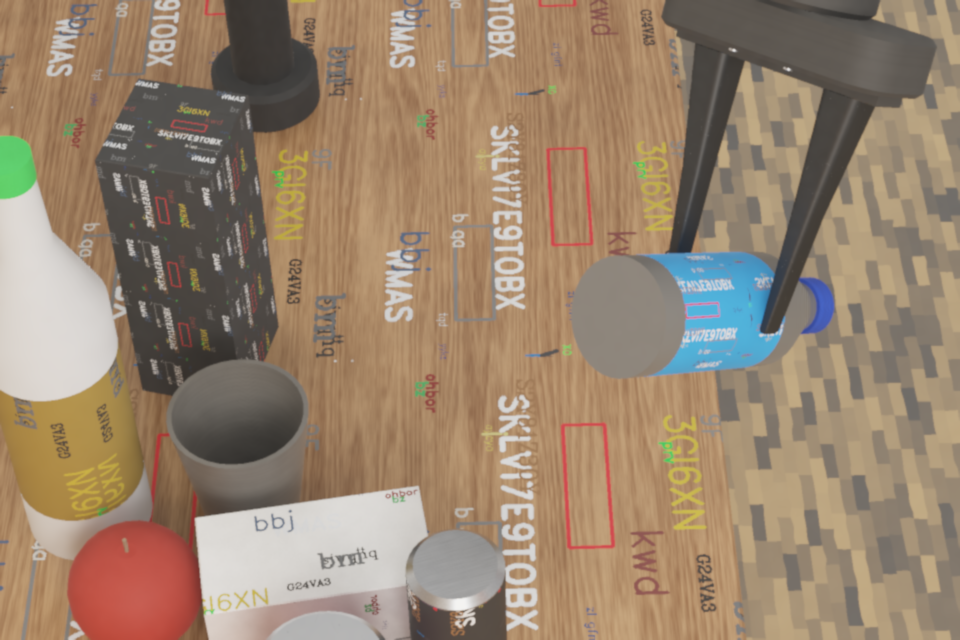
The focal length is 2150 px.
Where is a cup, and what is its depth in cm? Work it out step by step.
Position in the image: (241, 431)
Edge pixels: (230, 360), (251, 509)
Size in pixels = sqrt((251 - 230)^2 + (509 - 360)^2) = 150 px
Physical size ≈ 9.1 cm
Distance from the camera = focal length * physical size / size in pixels = 2150 * 9.1 / 150 = 130.4 cm
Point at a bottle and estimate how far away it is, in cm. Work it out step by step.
Position in the image: (688, 313)
Edge pixels: (700, 253), (704, 370)
Size in pixels = sqrt((704 - 700)^2 + (370 - 253)^2) = 117 px
Physical size ≈ 5.7 cm
Distance from the camera = focal length * physical size / size in pixels = 2150 * 5.7 / 117 = 104.7 cm
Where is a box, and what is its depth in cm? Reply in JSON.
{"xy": [310, 563], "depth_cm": 121.5}
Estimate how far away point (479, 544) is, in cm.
114.2
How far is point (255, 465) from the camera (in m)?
1.239
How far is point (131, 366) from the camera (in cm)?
141.1
